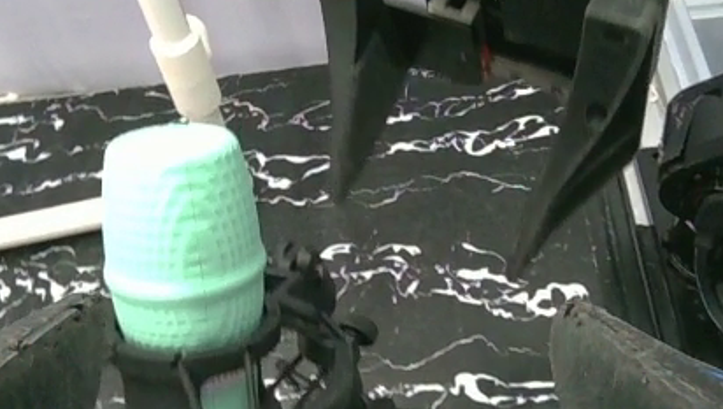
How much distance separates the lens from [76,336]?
0.430 feet

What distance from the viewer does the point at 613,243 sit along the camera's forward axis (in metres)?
0.569

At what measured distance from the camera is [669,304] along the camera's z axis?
0.533 meters

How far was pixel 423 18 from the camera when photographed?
33.2 centimetres

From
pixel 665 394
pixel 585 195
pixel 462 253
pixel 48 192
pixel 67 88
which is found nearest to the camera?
pixel 665 394

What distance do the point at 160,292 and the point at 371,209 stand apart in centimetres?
42.4

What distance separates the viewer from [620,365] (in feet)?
0.376

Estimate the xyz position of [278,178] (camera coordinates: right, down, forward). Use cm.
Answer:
(-7.2, -2.2, 65.3)

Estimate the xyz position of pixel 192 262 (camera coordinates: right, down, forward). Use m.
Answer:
(-0.044, 0.015, 0.197)

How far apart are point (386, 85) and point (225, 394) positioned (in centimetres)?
18.7

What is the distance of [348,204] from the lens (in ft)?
2.047

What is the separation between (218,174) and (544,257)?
1.355 feet

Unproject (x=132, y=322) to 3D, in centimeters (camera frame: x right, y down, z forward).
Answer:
(-6.2, 3.2, 20.3)

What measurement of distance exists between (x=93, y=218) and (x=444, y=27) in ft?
1.324

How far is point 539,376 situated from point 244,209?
0.361 meters

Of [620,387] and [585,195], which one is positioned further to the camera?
[585,195]

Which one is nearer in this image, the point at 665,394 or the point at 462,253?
the point at 665,394

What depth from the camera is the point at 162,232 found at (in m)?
0.194

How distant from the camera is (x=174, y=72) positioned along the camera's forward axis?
0.512m

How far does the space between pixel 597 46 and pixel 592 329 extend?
0.523ft

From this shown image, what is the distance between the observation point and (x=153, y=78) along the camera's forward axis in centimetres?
75.4

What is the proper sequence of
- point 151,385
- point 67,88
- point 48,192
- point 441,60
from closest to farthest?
1. point 151,385
2. point 441,60
3. point 48,192
4. point 67,88

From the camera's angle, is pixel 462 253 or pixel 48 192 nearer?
pixel 462 253
